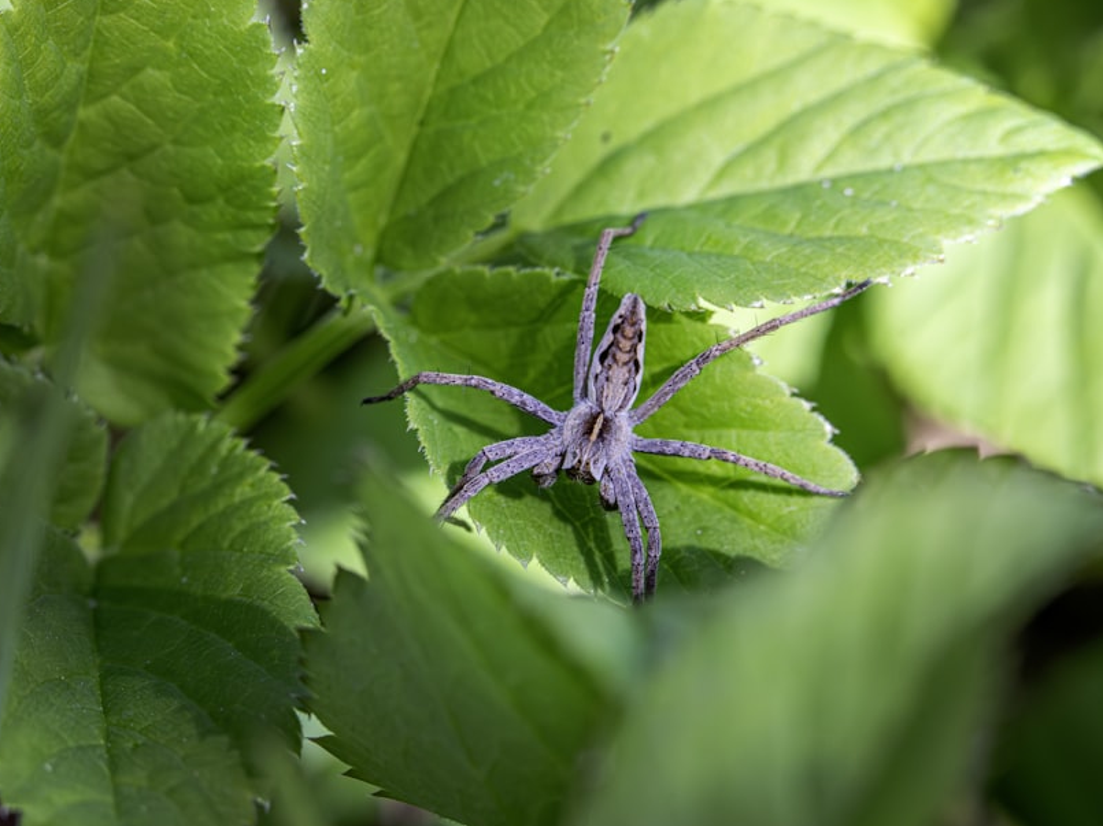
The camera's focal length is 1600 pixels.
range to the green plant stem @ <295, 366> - 110 mm
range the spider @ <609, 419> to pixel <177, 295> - 30 mm
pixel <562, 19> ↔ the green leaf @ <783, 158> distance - 18 mm
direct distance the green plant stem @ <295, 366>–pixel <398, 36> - 25 mm
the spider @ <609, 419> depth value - 108 mm
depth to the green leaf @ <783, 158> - 106 mm
